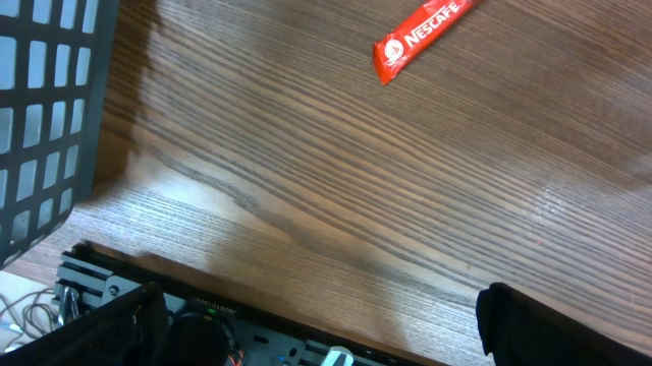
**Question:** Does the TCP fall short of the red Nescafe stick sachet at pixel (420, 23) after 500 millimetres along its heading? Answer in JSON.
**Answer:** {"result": false}

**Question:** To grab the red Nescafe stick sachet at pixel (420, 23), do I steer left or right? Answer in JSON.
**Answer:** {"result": "right"}

